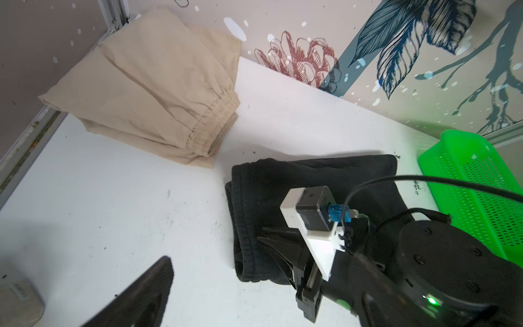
(1) Hey, is the hand aimed at the dark cloth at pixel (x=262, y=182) to within about 4 cm? (yes/no)
Solution: no
(2) I'd like the distance from the camera to the dark cloth. Report lengths in centimeters. Use a full sentence.
Solution: From the viewpoint of this photo, the dark cloth is 31.8 cm away.
